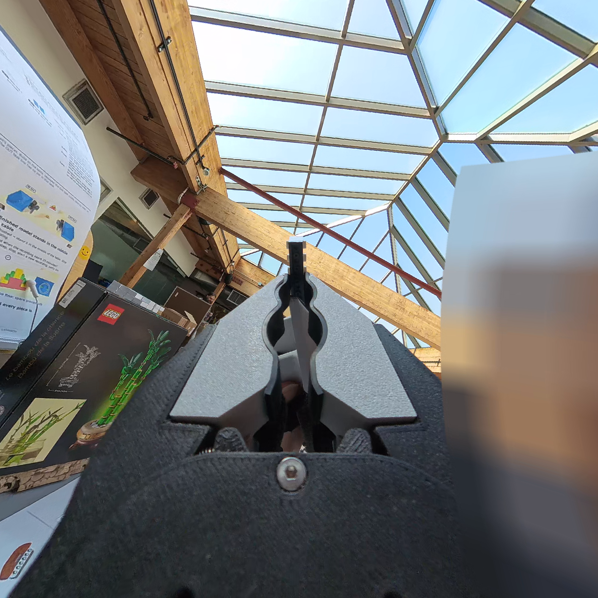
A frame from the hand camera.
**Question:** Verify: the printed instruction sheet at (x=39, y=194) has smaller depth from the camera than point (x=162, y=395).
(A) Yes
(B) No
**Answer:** B

